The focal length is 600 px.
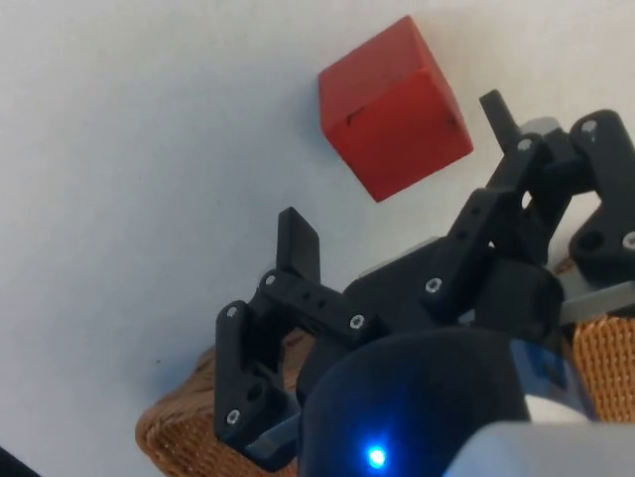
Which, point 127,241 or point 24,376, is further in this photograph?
point 24,376

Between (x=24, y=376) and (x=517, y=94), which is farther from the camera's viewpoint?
(x=24, y=376)

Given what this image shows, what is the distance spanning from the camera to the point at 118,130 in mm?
308

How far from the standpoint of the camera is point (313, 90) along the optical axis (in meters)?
0.294

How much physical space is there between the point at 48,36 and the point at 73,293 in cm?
17.0

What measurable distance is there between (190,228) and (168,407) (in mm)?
110

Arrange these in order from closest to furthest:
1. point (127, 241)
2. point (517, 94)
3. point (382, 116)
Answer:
point (382, 116) < point (517, 94) < point (127, 241)

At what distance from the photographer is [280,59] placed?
283 mm

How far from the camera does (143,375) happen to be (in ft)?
1.461

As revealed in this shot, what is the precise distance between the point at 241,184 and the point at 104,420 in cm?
26.4

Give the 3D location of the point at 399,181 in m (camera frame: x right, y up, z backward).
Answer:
(0.036, 0.030, -0.268)

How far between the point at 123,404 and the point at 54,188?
20.7 cm

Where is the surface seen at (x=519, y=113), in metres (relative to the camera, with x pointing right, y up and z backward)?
(0.100, 0.068, -0.304)

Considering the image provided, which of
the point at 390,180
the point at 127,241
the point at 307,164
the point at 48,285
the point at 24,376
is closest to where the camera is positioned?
the point at 390,180

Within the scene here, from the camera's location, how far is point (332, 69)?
28.1 cm

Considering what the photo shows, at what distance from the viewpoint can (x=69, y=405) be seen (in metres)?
0.470

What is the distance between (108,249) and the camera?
0.362 metres

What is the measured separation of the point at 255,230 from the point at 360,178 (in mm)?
104

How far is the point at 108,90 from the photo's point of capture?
11.56 inches

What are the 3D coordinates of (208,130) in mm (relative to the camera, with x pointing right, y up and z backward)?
(-56, 60, -308)

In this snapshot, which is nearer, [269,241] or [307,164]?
[307,164]

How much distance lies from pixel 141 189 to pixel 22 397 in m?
0.232

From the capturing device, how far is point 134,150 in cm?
31.6
